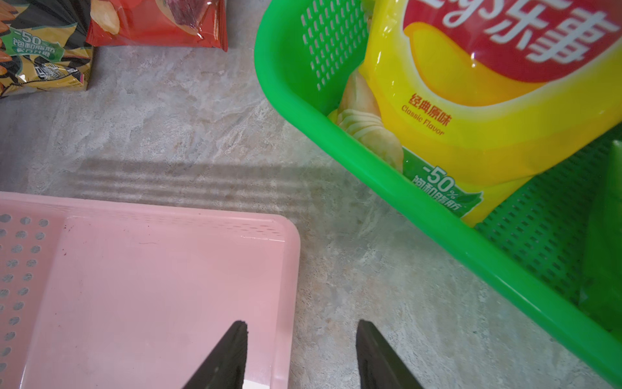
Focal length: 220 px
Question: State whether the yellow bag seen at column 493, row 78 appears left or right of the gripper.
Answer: right

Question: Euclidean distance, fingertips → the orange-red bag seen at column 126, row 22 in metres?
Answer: approx. 0.389 meters

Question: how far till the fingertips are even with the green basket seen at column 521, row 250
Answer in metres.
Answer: approx. 0.091 meters

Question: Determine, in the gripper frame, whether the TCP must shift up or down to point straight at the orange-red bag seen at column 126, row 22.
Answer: up

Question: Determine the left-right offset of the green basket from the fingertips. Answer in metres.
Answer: right: 0.188 meters

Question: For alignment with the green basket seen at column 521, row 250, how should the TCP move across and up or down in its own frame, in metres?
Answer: right: 0.188 meters; down: 0.029 meters

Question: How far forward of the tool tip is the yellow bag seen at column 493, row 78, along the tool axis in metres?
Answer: approx. 0.059 meters

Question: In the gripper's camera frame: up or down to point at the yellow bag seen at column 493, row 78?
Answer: up

